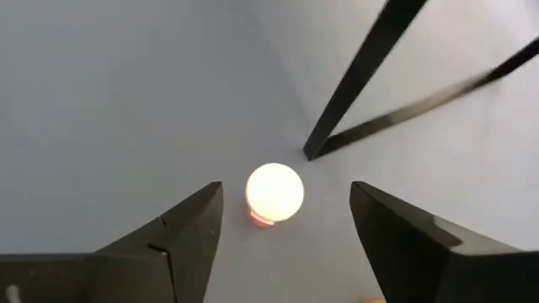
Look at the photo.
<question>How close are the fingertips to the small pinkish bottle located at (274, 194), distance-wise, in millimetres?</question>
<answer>The gap from the gripper tips to the small pinkish bottle located at (274, 194) is around 10 millimetres.</answer>
